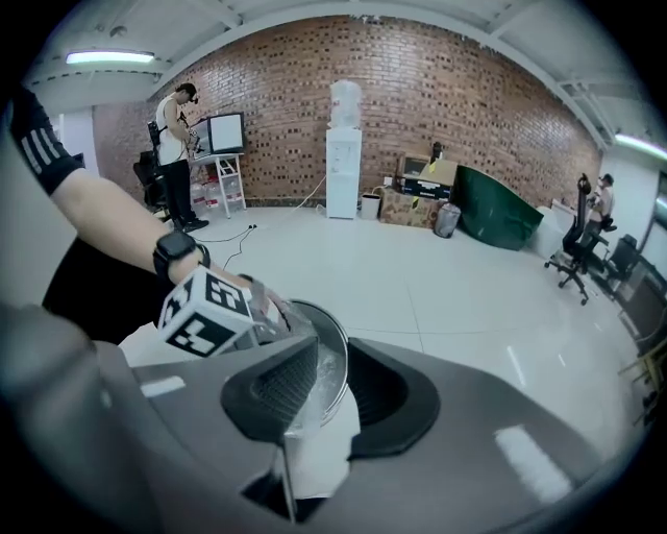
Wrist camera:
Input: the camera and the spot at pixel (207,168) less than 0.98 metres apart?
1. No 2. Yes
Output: 1
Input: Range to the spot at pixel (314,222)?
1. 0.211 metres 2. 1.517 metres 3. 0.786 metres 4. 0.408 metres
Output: 2
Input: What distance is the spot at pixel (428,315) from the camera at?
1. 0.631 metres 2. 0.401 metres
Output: 1
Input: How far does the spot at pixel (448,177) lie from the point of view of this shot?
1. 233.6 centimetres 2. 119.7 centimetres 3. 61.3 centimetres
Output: 2
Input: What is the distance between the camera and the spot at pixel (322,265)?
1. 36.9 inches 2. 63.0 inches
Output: 1
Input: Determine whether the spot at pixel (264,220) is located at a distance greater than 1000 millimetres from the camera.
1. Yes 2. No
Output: 1
